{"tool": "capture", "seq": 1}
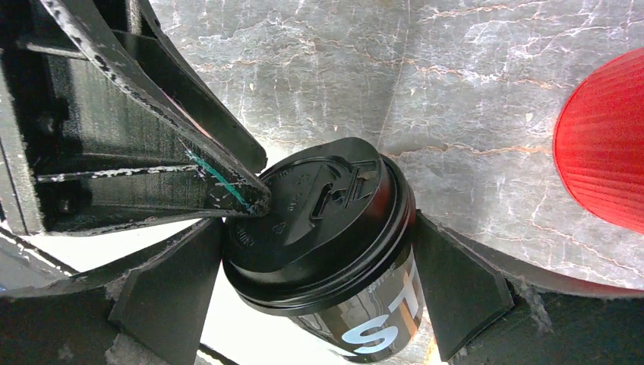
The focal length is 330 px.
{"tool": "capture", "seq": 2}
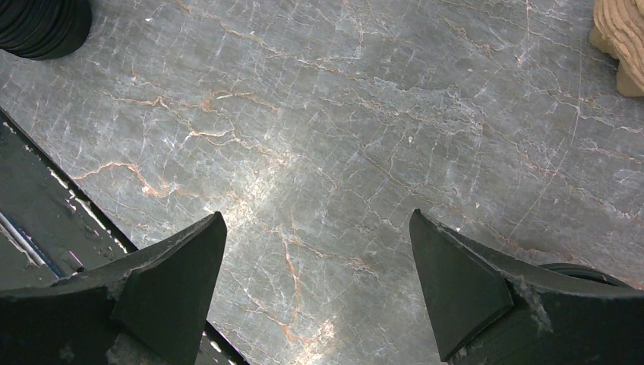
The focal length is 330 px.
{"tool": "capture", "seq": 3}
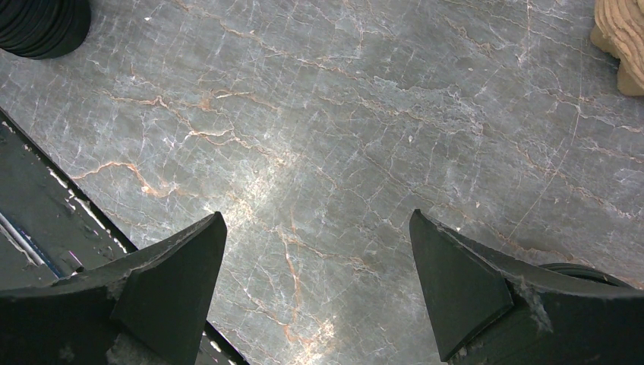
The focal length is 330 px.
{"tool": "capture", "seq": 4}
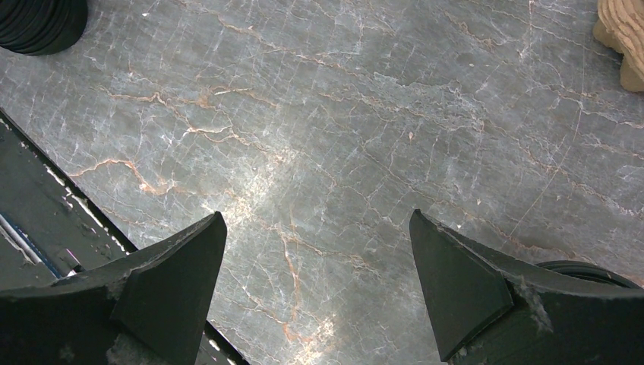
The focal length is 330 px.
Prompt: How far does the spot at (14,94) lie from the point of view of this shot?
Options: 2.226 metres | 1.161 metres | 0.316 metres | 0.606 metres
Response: 0.316 metres

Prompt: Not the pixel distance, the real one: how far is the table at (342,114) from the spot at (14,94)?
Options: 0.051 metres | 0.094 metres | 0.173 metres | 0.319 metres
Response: 0.319 metres

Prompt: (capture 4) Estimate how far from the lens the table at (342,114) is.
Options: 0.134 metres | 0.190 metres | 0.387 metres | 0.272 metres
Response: 0.272 metres

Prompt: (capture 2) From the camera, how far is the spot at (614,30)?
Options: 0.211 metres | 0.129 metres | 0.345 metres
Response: 0.211 metres

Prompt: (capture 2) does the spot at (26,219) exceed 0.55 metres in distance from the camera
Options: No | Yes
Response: No

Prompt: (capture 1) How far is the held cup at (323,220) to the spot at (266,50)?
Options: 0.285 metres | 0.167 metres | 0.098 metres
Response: 0.167 metres

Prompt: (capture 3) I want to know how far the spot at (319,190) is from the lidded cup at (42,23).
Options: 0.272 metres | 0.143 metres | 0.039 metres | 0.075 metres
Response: 0.272 metres

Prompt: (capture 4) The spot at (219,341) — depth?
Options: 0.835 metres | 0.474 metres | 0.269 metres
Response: 0.269 metres

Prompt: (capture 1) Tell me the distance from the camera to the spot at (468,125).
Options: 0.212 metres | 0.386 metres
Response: 0.212 metres

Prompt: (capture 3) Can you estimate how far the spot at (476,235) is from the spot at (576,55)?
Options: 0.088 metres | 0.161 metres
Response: 0.161 metres

